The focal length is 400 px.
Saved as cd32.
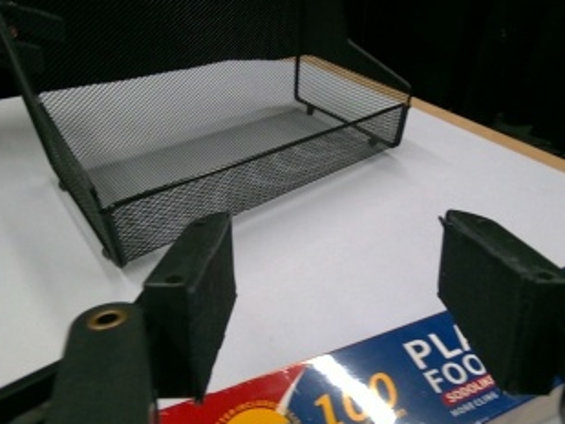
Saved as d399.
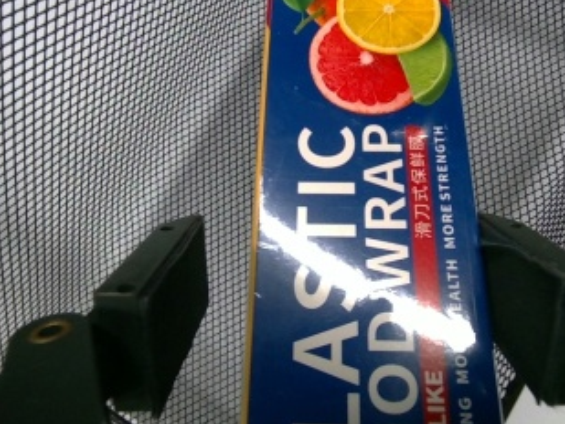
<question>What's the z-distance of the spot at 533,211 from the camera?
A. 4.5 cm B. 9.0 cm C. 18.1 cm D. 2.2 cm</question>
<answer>C. 18.1 cm</answer>
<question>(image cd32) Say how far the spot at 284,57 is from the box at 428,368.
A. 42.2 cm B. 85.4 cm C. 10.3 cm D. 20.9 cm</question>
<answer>A. 42.2 cm</answer>
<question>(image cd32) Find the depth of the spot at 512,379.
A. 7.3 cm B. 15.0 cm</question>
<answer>A. 7.3 cm</answer>
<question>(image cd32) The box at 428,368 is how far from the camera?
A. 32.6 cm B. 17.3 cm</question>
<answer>B. 17.3 cm</answer>
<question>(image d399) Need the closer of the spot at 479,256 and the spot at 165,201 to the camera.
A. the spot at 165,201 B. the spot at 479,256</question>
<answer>B. the spot at 479,256</answer>
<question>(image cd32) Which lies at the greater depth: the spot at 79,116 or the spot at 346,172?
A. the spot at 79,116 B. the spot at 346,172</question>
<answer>A. the spot at 79,116</answer>
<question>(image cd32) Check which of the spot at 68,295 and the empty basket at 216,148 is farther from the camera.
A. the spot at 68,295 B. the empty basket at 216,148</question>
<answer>B. the empty basket at 216,148</answer>
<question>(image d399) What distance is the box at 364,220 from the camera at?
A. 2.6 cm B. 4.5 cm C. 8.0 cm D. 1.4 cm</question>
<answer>C. 8.0 cm</answer>
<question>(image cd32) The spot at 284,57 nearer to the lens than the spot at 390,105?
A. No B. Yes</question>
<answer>A. No</answer>
